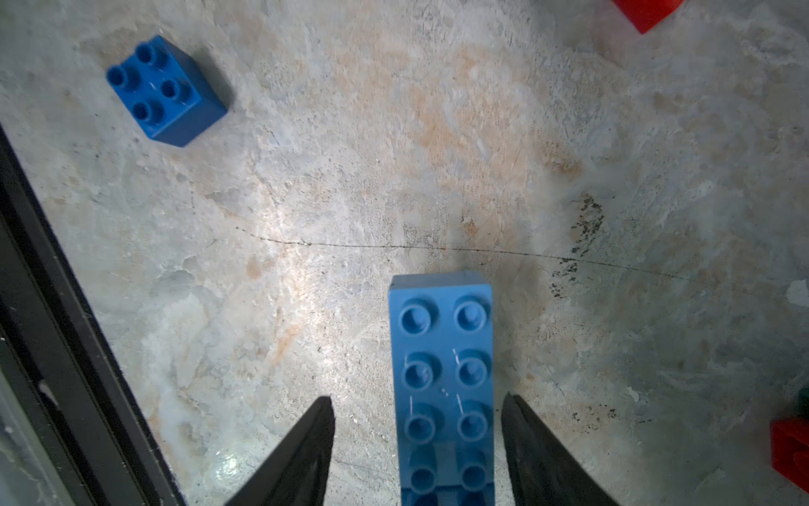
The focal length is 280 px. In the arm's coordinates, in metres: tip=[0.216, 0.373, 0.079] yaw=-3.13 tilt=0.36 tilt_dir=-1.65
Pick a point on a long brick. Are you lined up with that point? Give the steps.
Long brick: at (442, 364)
Spot straight below the gripper: (411, 412)
Gap right in the image ≈ 0.009 m
Gap up in the image ≈ 0.020 m
Image right, in the arm's axes = (cos(yaw), sin(yaw)) = (cos(-3.13), sin(-3.13)) = (-1.000, -0.012)
Image up, in the arm's axes = (-sin(yaw), cos(yaw)) = (0.012, -1.000)
Move = gap right * image right + gap up * image up = 0.009 * (-1.000, -0.012) + 0.020 * (0.012, -1.000) = (-0.009, -0.020) m
Target = tip + move = (0.216, 0.373) + (-0.009, -0.020) = (0.207, 0.353) m
Length of the move = sqrt((-0.009)^2 + (-0.020)^2) = 0.022 m
Lined up (within 0.02 m)? 0.022 >= 0.02, so no
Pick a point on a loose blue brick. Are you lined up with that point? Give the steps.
Loose blue brick: at (164, 90)
Spot straight below the gripper: (411, 412)
Gap right in the image ≈ -0.110 m
Gap up in the image ≈ 0.112 m
Image right, in the arm's axes = (cos(yaw), sin(yaw)) = (cos(-3.13), sin(-3.13)) = (-1.000, -0.012)
Image up, in the arm's axes = (-sin(yaw), cos(yaw)) = (0.012, -1.000)
Move = gap right * image right + gap up * image up = -0.110 * (-1.000, -0.012) + 0.112 * (0.012, -1.000) = (0.111, -0.111) m
Target = tip + move = (0.216, 0.373) + (0.111, -0.111) = (0.327, 0.262) m
Length of the move = sqrt(0.111^2 + (-0.111)^2) = 0.157 m
Lined up (within 0.02 m)? 0.157 >= 0.02, so no
